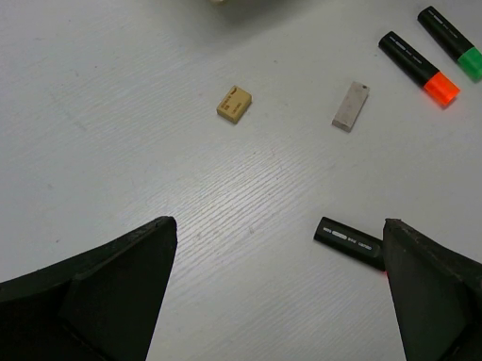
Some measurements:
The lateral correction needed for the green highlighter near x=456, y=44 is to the right.
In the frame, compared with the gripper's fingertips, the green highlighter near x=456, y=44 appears higher.
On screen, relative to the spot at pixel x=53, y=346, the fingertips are higher.
